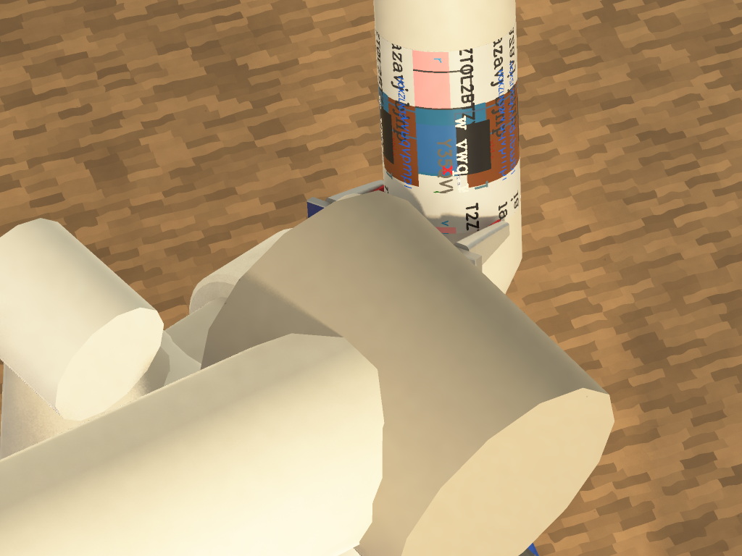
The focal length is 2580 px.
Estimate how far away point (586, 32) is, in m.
3.278
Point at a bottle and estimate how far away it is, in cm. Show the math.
Pixel: (453, 117)
Edge pixels: (381, 148), (519, 144)
Apparent size = sqrt((519 - 381)**2 + (148 - 144)**2) = 138 px
Actual size ~ 7.5 cm
Depth = focal length * actual size / apparent size = 2580 * 7.5 / 138 = 140.2 cm
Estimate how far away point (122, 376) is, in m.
1.215
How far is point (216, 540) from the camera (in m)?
0.870
